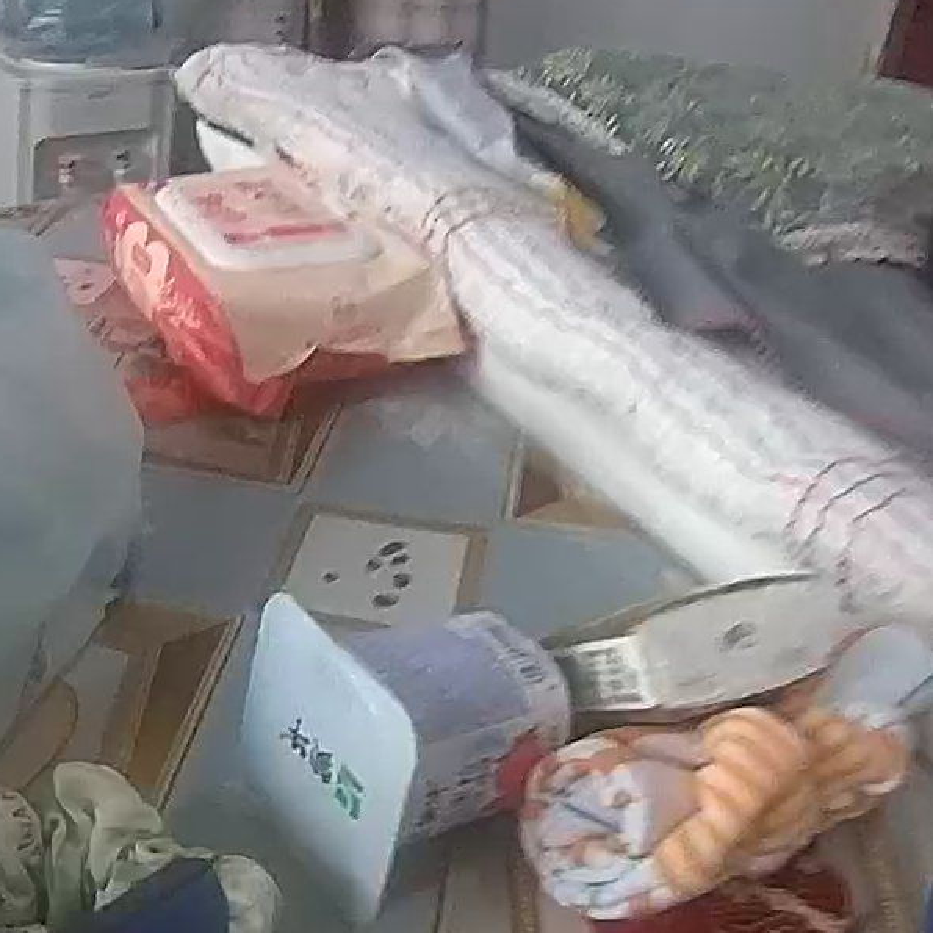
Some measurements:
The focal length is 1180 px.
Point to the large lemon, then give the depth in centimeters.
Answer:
can't see any large lemon
Locate a crumpled green-white cloth with one point.
Answer:
47,863
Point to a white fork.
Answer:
not in view
